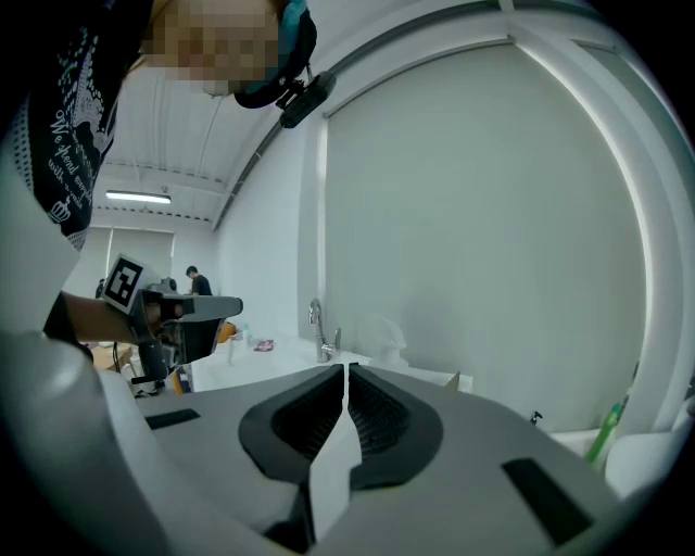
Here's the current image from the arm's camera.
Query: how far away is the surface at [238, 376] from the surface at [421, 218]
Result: about 98.5 cm
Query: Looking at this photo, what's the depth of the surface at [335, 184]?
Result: about 98.7 cm
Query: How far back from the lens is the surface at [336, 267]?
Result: about 93.7 cm
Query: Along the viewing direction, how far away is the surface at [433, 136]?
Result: about 58.1 cm
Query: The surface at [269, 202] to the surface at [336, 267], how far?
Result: about 86.3 cm
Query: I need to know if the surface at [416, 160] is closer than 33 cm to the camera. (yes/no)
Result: no
